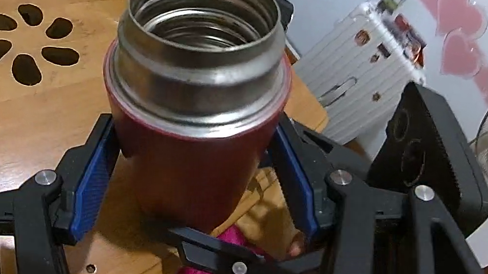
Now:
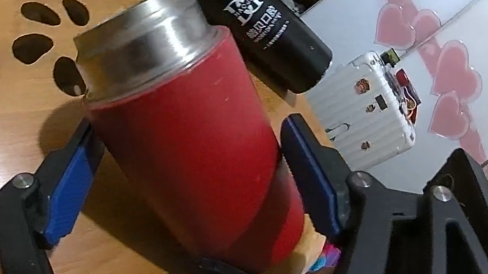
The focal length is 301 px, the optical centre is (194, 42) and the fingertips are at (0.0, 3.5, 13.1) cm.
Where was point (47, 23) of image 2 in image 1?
[6, 29]
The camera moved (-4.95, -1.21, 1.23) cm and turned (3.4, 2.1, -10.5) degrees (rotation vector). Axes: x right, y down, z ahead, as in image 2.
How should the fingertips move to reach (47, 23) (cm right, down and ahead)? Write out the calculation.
Match in image 1: (6, 29)
Lens distortion: too large to triangulate
Depth by eye ≈ 17.3 cm
Right of the camera ≈ -9.3 cm
Down from the camera ≈ -1.3 cm
Offset = (right, down, depth) - fingertips = (-9.3, -1.3, 17.3) - (0.0, 3.5, 13.1) = (-9.3, -4.8, 4.2) cm
Between the fingers? no
